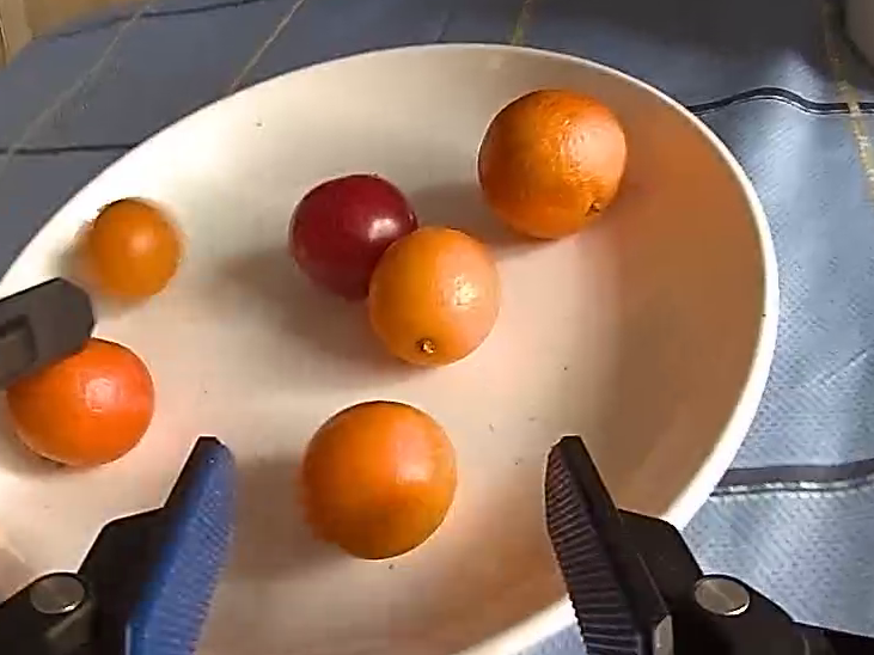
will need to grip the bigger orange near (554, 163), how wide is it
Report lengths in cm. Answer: 4.8 centimeters
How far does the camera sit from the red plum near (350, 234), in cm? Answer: 21.7 centimeters
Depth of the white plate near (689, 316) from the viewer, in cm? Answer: 18.3 centimeters
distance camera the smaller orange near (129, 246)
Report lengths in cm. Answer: 24.4 centimeters
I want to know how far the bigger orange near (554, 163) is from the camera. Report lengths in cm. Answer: 20.8 centimeters
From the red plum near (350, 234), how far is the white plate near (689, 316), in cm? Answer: 9.9 centimeters
